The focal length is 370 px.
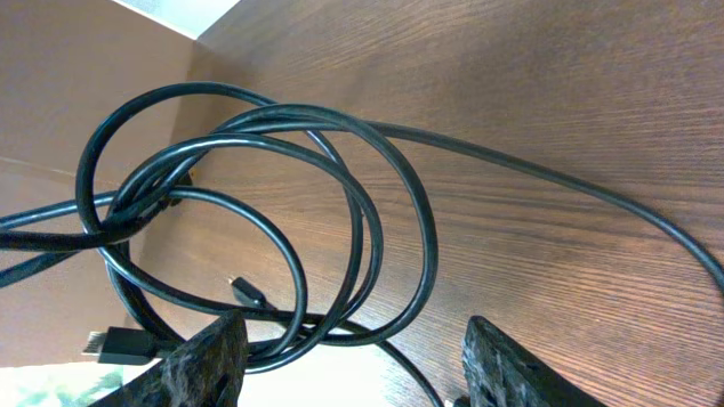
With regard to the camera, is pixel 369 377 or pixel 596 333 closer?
pixel 596 333

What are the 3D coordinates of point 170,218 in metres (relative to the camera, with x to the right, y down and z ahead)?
(-0.416, 0.032, 0.797)

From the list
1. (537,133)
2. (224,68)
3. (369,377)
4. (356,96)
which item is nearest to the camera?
(537,133)

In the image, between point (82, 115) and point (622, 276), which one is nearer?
point (622, 276)

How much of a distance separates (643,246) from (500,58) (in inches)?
6.23

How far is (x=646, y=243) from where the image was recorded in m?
0.185

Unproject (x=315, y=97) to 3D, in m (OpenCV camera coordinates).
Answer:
(-0.057, -0.130, 0.452)

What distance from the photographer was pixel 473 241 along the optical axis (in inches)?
10.07

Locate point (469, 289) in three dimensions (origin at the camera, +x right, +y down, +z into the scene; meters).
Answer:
(0.073, 0.058, 0.250)

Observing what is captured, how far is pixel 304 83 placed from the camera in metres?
0.482

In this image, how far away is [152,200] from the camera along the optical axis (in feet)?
0.464

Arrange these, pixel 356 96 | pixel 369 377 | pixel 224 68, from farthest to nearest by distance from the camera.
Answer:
pixel 224 68 > pixel 356 96 > pixel 369 377

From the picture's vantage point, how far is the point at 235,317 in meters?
0.087

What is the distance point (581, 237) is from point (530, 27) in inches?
5.94

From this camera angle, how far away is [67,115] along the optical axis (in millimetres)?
791

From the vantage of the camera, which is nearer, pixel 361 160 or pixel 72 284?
pixel 361 160

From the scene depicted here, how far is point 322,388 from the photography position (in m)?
0.335

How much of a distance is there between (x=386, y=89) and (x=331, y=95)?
92 mm

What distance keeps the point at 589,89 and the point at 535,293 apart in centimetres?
12.6

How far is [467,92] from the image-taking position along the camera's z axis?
0.285m

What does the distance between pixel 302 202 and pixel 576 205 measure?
285 millimetres

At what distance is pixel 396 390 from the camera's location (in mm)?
276

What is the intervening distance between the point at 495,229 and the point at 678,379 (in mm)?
114
